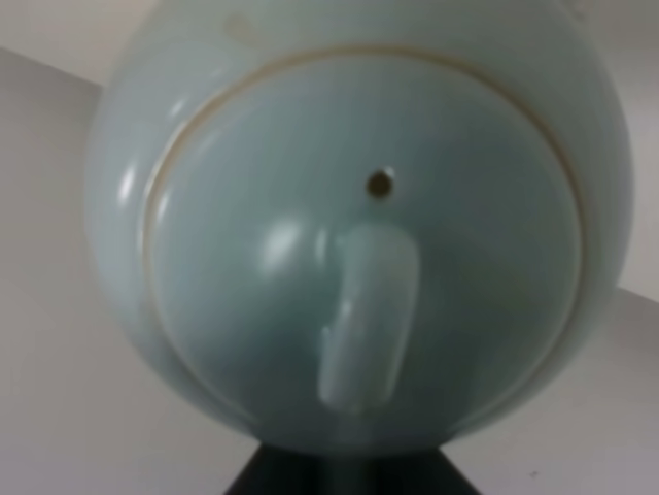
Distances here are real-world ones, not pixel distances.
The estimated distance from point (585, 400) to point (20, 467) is 36.8 cm.
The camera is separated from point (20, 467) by 41.6 cm.
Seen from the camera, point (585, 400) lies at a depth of 39.4 cm.
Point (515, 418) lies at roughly 39.6 cm from the camera.
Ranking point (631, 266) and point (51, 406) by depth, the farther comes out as point (51, 406).
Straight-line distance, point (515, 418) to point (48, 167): 37.6 cm.
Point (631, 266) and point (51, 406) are 37.6 cm apart.
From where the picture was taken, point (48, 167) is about 47.3 cm away.
